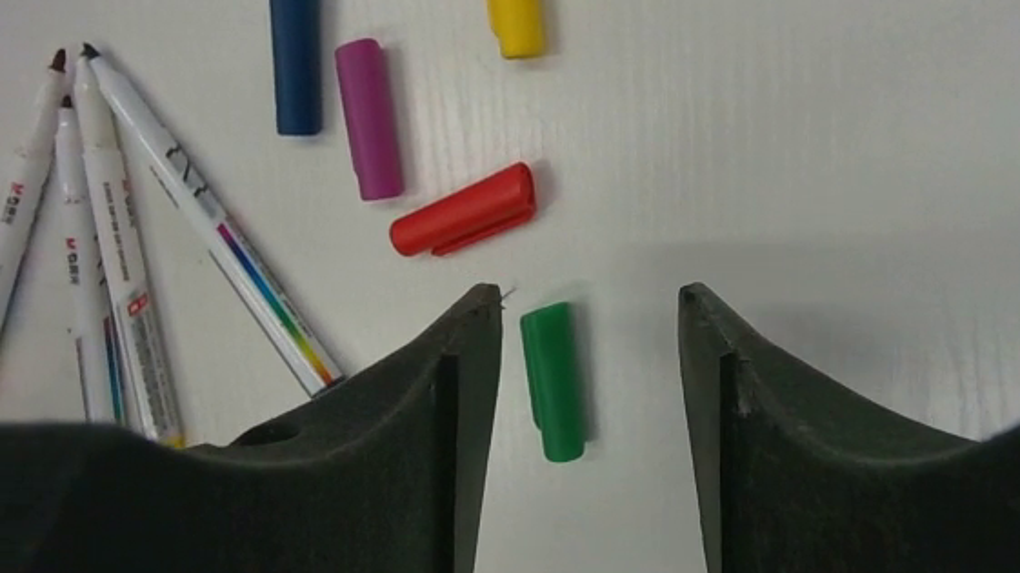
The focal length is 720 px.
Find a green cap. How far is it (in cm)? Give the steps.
Pixel: (548, 333)
Endpoints: (544, 309), (564, 460)
Apparent size = √((564 − 544)² + (460 − 309)²) = 152 px
Actual size ≈ 4.0 cm
Depth = focal length × actual size / apparent size = 720 × 4.0 / 152 = 18.9 cm
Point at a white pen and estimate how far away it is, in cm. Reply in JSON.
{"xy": [171, 168], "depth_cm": 20.7}
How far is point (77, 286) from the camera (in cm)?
22.1
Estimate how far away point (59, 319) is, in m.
0.236
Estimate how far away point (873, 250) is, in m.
0.165
